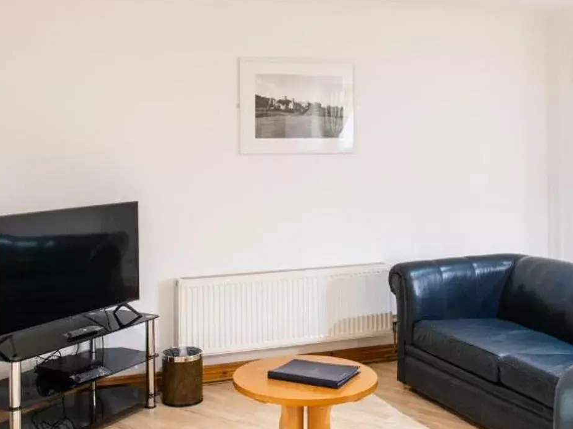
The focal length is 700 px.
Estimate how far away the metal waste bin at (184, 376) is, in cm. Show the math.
Edges: (181, 346), (181, 407)
Physical size ≈ 34.8 cm
Size in pixels = 407 - 346 = 61 px
Distance = focal length * physical size / size in pixels = 700 * 34.8 / 61 = 399.3 cm
